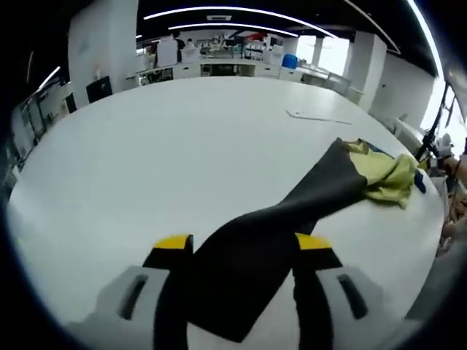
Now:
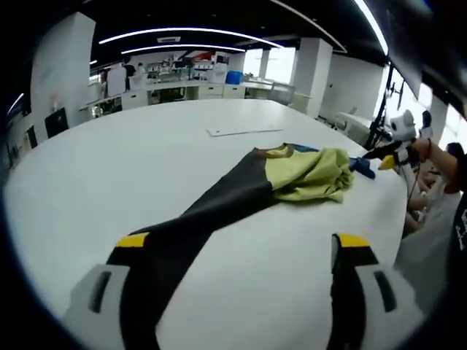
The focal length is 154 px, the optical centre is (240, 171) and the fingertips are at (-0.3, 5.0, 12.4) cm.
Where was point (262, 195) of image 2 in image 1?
[358, 189]
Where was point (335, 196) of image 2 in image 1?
[402, 202]
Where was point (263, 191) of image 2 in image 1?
[359, 185]
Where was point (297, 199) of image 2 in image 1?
[380, 198]
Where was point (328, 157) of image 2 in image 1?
[405, 163]
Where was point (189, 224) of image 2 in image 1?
[292, 213]
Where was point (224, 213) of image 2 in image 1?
[327, 202]
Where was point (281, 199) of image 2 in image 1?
[368, 196]
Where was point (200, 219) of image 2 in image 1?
[303, 207]
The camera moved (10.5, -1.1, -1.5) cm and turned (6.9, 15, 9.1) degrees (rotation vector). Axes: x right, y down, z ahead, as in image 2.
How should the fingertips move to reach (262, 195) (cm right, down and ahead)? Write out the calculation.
In image 1: (358, 189)
Lens distortion: too large to triangulate
Depth ≈ 25.3 cm
Right of the camera ≈ 3.6 cm
Down from the camera ≈ 4.1 cm
Offset = (right, down, depth) - fingertips = (3.6, 4.1, 25.3) - (-0.3, 5.0, 12.4) = (3.9, -0.9, 12.9) cm
Would the fingertips close on that exact spot? no
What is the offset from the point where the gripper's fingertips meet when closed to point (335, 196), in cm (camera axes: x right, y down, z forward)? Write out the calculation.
In image 1: (402, 202)
Lens distortion: too large to triangulate
Depth ≈ 28.3 cm
Right of the camera ≈ 20.4 cm
Down from the camera ≈ 5.5 cm
Offset = (right, down, depth) - fingertips = (20.4, 5.5, 28.3) - (-0.3, 5.0, 12.4) = (20.7, 0.5, 15.9) cm
Would the fingertips close on that exact spot? no
